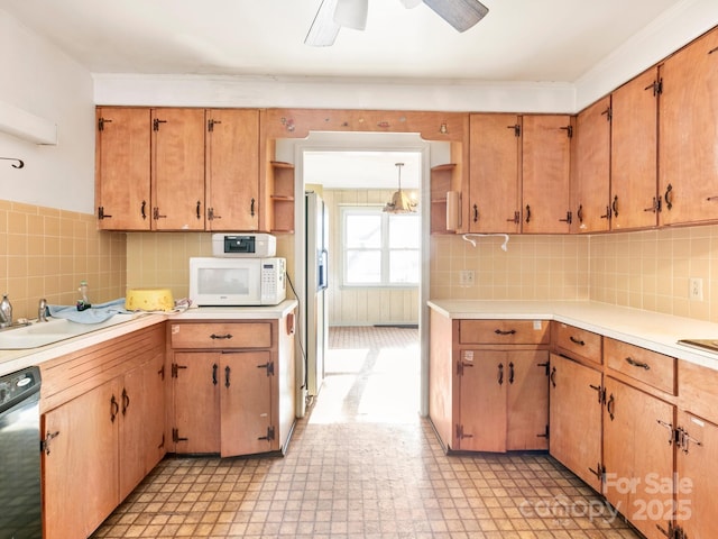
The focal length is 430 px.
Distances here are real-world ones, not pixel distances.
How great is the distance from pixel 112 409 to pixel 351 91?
7.55 ft

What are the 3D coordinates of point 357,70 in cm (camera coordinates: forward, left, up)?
(269, 1, 125)

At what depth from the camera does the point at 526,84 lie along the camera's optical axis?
2859mm

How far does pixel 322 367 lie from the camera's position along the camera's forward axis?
4016 mm

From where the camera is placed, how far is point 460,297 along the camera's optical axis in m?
3.18

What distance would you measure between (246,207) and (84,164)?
39.4 inches

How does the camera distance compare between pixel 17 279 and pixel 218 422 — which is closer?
pixel 17 279

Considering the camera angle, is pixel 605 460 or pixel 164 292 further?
pixel 164 292

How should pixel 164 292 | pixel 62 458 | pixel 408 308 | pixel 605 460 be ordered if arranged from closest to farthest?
pixel 62 458
pixel 605 460
pixel 164 292
pixel 408 308

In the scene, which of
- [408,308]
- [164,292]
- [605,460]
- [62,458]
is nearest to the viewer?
[62,458]

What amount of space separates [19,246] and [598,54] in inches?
130

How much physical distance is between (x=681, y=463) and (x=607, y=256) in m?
1.68

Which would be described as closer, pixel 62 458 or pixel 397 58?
pixel 62 458

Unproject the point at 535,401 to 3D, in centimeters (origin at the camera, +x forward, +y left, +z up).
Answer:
(254, -105, -78)

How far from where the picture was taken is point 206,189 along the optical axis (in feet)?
9.14

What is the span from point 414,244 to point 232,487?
17.9ft

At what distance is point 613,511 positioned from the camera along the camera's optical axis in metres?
2.01

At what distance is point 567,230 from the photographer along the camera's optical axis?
287 centimetres

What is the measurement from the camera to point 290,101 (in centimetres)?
284

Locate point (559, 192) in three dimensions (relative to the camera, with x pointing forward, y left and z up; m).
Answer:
(2.88, -1.35, 0.52)

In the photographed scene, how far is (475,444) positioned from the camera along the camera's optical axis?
256 centimetres

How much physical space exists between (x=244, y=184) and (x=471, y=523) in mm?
2286

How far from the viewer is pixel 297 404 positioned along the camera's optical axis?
3.15 metres
